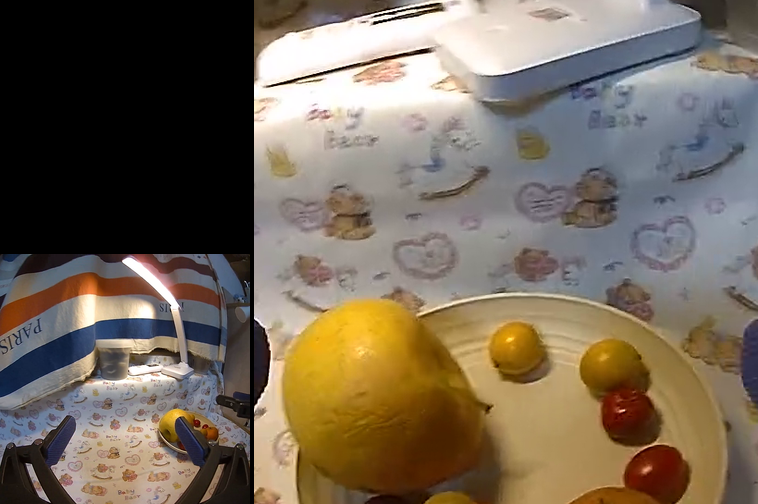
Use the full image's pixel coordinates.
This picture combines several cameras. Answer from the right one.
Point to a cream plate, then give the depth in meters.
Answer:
(702, 417), 0.246 meters

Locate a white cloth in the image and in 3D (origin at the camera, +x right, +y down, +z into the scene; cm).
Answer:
[599,196], at (4.8, -2.8, 28.8)

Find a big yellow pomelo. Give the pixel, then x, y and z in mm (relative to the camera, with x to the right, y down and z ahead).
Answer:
(376,399), at (-47, 56, 202)

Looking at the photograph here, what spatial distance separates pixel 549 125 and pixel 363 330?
0.421 ft

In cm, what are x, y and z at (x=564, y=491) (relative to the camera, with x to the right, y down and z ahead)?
(2.6, 11.1, 24.3)

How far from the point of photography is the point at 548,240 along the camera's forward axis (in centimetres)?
30.7

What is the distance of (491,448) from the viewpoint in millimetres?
266

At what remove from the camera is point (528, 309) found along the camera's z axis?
31.6 centimetres

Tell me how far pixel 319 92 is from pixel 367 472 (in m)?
0.190

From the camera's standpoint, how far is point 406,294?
33.3 cm

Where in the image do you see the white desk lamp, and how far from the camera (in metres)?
(571,46), 0.245 metres

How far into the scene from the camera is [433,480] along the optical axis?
21.9 centimetres

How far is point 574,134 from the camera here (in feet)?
0.874

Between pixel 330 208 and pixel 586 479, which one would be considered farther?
pixel 330 208

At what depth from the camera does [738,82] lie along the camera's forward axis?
0.821 feet

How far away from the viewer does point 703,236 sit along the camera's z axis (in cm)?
29.6

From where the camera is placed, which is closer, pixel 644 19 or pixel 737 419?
pixel 644 19

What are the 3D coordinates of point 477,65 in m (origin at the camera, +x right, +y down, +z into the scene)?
(-0.013, -0.082, 0.241)

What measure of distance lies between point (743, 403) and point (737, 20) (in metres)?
0.214

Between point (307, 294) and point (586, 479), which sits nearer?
point (586, 479)

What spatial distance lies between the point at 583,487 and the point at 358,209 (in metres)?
0.182
